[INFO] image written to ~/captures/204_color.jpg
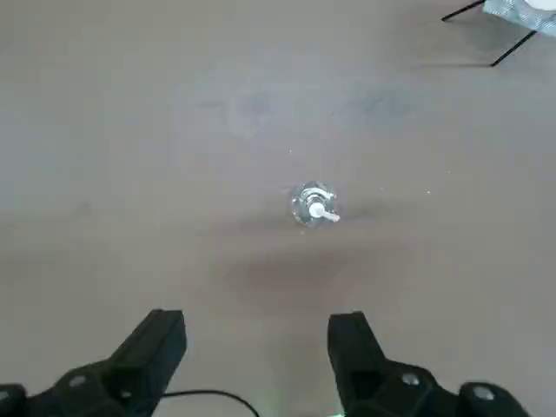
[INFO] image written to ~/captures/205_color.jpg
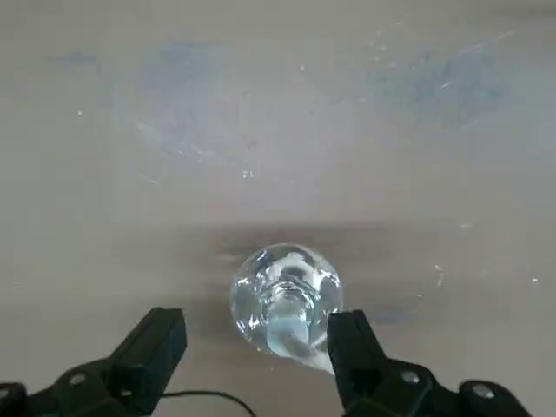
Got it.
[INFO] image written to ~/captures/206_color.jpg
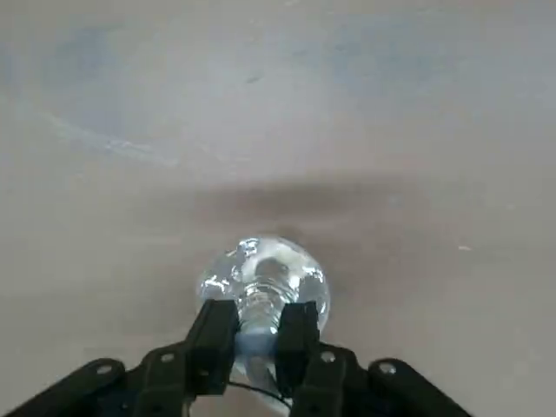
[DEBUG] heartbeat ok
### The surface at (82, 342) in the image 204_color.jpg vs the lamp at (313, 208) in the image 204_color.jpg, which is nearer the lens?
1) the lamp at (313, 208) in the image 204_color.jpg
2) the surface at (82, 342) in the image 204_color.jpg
1

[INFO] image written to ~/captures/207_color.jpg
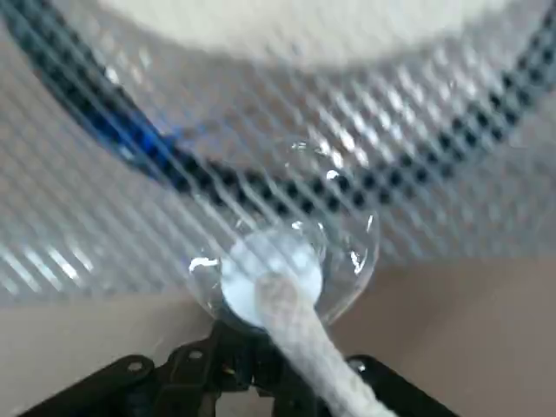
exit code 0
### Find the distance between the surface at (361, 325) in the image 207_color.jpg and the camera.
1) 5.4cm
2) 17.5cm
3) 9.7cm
2

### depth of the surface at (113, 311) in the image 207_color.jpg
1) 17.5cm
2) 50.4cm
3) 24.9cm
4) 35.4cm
1

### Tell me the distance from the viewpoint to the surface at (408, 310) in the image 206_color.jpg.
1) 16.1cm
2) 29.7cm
2

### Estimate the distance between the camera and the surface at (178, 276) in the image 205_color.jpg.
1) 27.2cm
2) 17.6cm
1

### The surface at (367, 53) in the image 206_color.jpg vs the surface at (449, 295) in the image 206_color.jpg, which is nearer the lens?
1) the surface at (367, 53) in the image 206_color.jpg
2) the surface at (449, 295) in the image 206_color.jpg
1

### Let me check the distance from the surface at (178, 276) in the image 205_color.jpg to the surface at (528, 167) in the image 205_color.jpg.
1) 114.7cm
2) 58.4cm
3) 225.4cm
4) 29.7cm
4

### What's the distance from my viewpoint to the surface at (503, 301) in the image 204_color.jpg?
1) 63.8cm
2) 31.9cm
1

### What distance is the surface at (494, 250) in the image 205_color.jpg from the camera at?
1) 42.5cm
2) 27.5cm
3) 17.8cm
2

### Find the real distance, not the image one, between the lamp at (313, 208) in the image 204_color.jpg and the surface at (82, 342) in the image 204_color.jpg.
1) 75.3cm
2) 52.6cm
2

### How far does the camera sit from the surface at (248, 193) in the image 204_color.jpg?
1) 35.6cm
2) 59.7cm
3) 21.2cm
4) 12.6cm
2

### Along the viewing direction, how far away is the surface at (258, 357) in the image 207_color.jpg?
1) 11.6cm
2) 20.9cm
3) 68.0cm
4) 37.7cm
1

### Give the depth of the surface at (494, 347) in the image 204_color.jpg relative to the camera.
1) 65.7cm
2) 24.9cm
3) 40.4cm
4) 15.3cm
1

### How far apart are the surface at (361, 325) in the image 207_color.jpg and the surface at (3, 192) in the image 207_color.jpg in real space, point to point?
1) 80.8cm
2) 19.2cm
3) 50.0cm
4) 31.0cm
2

